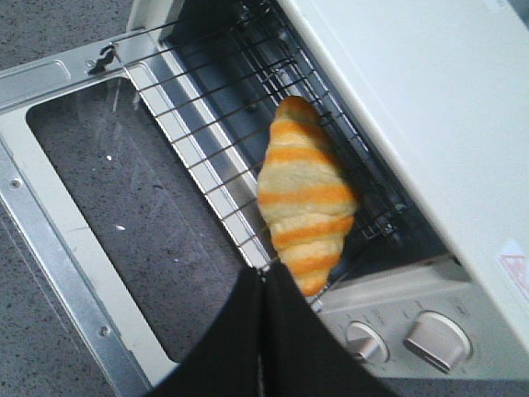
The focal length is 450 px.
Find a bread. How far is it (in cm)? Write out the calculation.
Location: (307, 201)
Edge pixels: (262, 214), (344, 174)
Size in pixels = sqrt((344 - 262)^2 + (214 - 174)^2) = 91 px
Physical size ≈ 6.7 cm
Distance from the camera = focal length * physical size / size in pixels = 450 * 6.7 / 91 = 33.1 cm
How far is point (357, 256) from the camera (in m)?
0.41
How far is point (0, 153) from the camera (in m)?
0.32
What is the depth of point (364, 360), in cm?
32.0
